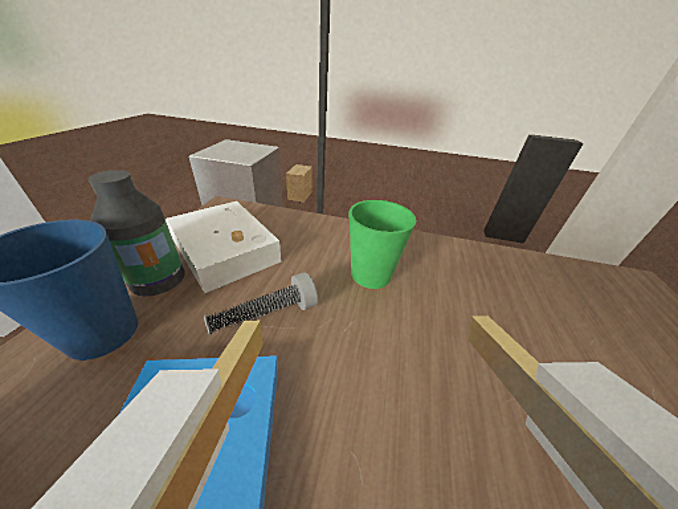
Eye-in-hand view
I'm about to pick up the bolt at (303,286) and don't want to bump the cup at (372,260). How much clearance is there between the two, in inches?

2.3 inches

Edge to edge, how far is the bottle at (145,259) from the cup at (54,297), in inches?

0.4 inches

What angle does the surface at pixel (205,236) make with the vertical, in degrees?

90°

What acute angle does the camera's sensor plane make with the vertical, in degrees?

37°

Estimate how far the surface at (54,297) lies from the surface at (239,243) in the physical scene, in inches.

6.4 inches

